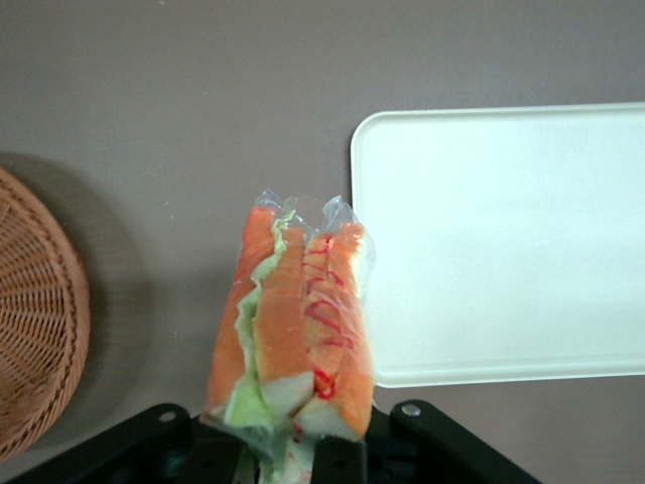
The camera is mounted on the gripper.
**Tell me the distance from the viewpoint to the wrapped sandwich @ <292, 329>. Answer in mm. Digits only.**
105

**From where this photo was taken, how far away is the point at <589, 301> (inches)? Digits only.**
15.4

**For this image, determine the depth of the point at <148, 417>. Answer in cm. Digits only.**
10.8

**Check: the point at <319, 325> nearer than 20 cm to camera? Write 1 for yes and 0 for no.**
1

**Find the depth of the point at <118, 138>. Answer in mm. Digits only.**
367

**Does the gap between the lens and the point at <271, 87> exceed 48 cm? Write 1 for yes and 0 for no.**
0

